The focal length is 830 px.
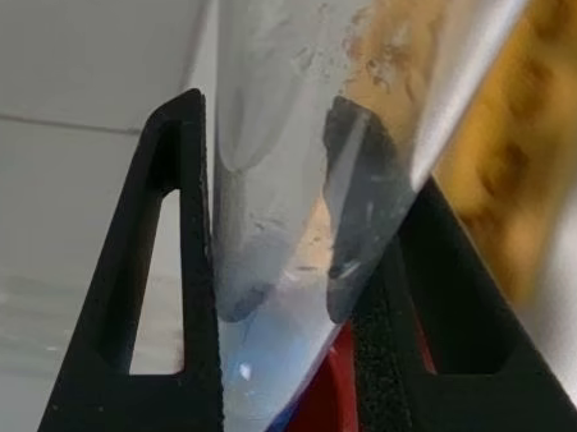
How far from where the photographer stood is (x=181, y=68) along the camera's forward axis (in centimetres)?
44.1

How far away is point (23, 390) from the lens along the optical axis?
451 mm

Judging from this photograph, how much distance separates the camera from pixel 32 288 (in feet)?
1.413

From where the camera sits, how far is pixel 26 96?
1.267ft

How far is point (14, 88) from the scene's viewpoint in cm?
38.0

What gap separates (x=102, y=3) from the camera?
0.394 meters

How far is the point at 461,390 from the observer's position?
8.2cm

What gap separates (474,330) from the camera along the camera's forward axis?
0.303ft

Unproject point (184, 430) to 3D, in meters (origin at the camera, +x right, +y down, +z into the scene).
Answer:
(-0.010, 0.020, 0.077)

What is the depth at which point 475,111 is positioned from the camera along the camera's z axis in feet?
1.013

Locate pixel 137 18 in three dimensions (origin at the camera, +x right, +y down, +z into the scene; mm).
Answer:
(-78, -101, 411)

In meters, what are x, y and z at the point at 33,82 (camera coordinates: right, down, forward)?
(-0.123, -0.064, 0.385)
